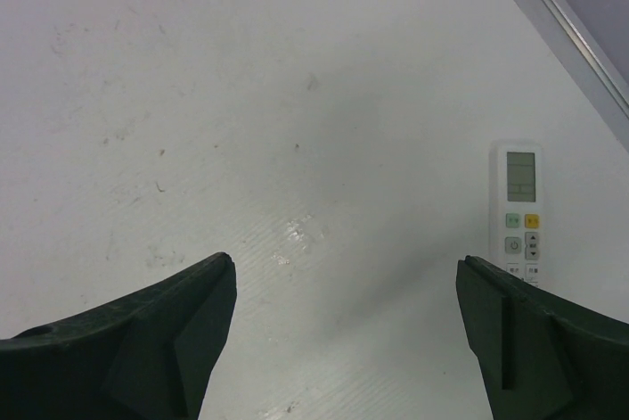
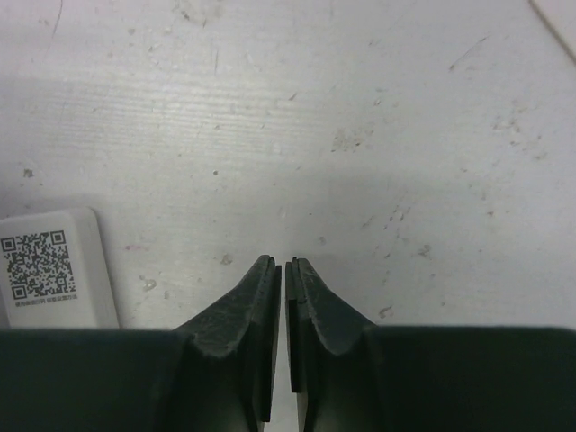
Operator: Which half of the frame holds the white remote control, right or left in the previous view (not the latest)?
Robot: Right.
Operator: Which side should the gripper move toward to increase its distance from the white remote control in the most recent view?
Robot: Right.
